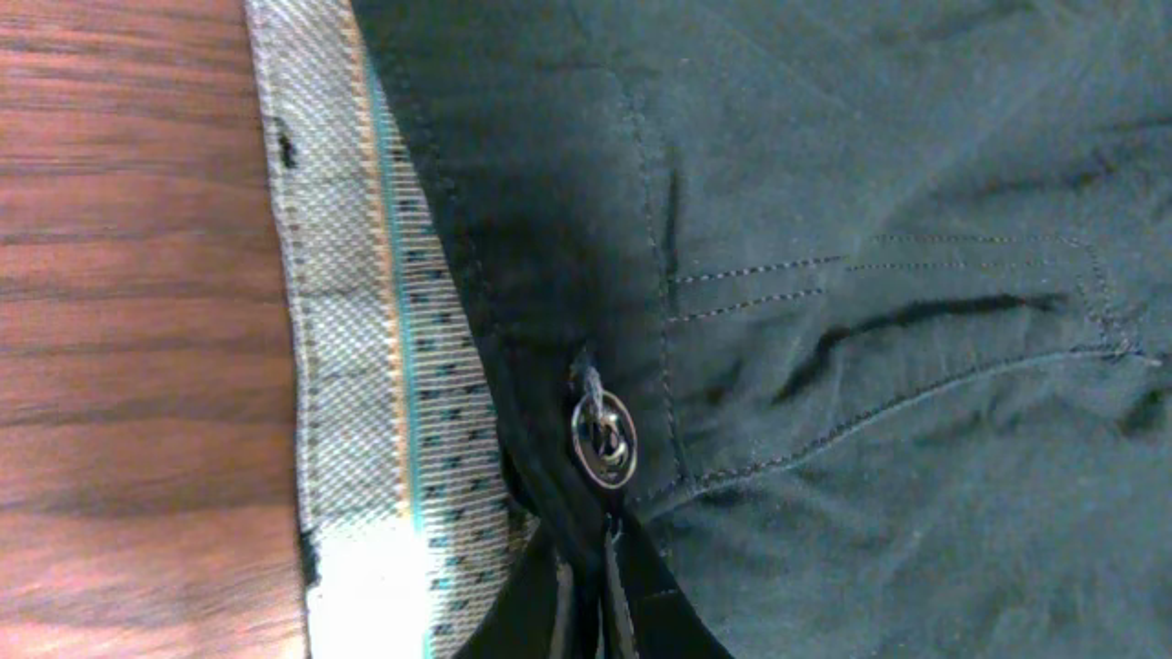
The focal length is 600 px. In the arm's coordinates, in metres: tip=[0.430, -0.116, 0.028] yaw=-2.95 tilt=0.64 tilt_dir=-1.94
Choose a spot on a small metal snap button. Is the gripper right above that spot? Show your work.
Small metal snap button: at (599, 427)
Spot straight below the gripper: (541, 507)
Error right in the image ≈ 0.012 m
Error up in the image ≈ 0.016 m
Image right, in the arm's axes = (cos(yaw), sin(yaw)) = (cos(-2.95), sin(-2.95)) = (-0.982, -0.190)
Image up, in the arm's axes = (-sin(yaw), cos(yaw)) = (0.190, -0.982)
Move = error right · image right + error up · image up = 0.012 · (-0.982, -0.190) + 0.016 · (0.190, -0.982) = (-0.009, -0.018) m
Goal = tip + move = (0.430, -0.116) + (-0.009, -0.018) = (0.421, -0.134) m
Distance to move = √((-0.009)² + (-0.018)²) = 0.02012 m
Lined up (within 0.02 m)? 0.02012 ≥ 0.02, so no
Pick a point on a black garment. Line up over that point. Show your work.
Black garment: at (819, 200)
Spot straight below the gripper: (541, 507)
Error right in the image ≈ 0.073 m
Error up in the image ≈ 0.071 m
Image right, in the arm's axes = (cos(yaw), sin(yaw)) = (cos(-2.95), sin(-2.95)) = (-0.982, -0.190)
Image up, in the arm's axes = (-sin(yaw), cos(yaw)) = (0.190, -0.982)
Move = error right · image right + error up · image up = 0.073 · (-0.982, -0.190) + 0.071 · (0.190, -0.982) = (-0.058, -0.084) m
Goal = tip + move = (0.430, -0.116) + (-0.058, -0.084) = (0.372, -0.200) m
Distance to move = √((-0.058)² + (-0.084)²) = 0.102 m
Already lined up (within 0.02 m)? 0.102 ≥ 0.02, so no
